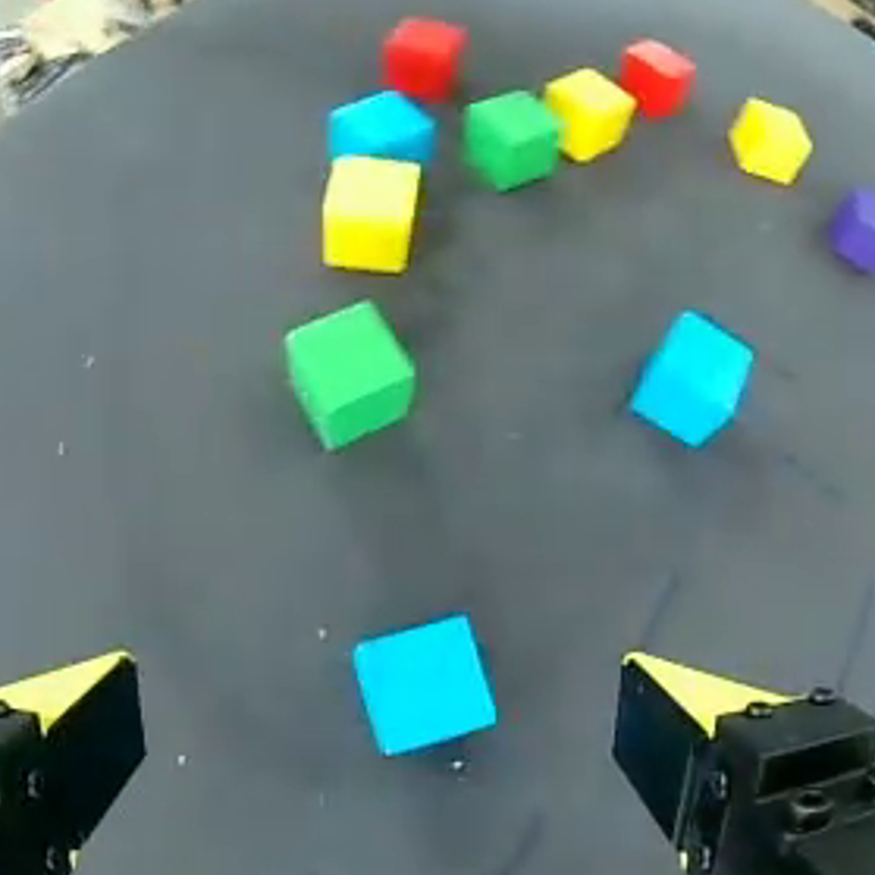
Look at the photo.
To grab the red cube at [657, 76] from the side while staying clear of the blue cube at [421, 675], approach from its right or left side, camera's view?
Right

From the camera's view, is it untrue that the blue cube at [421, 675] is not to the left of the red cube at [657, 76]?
Yes

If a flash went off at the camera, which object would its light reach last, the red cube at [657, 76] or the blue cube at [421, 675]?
The red cube

